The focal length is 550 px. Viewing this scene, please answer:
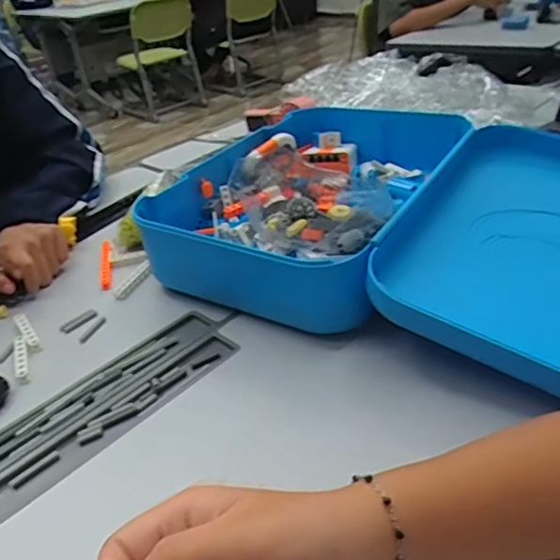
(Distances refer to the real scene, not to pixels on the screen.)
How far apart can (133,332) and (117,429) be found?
0.13 metres

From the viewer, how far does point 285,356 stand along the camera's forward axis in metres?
0.51

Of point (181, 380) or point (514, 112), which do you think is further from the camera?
point (514, 112)

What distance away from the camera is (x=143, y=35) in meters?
2.65

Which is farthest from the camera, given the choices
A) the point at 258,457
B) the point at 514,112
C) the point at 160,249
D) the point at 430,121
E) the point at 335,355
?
the point at 514,112

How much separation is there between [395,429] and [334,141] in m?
0.46

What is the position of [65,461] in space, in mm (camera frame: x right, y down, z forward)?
(-171, 145, 436)

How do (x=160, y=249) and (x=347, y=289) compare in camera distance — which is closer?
(x=347, y=289)

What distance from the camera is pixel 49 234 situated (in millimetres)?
655

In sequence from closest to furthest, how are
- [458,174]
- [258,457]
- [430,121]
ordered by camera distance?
1. [258,457]
2. [458,174]
3. [430,121]

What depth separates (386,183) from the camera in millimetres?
698

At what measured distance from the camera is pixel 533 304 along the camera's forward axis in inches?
22.65

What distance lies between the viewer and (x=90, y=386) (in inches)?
19.68

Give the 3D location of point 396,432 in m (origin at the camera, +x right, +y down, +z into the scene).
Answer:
(0.096, 0.126, 0.453)

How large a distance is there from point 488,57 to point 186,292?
1.35 metres

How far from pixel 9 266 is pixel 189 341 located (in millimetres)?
242

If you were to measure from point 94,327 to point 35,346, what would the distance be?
59 millimetres

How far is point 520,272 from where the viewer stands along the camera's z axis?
1.877 ft

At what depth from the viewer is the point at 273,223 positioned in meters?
0.58

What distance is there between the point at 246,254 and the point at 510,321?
0.31m

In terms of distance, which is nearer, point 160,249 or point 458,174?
point 160,249

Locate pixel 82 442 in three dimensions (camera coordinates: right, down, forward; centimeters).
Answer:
(-16.2, 13.3, 45.0)

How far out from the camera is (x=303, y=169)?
0.74 meters
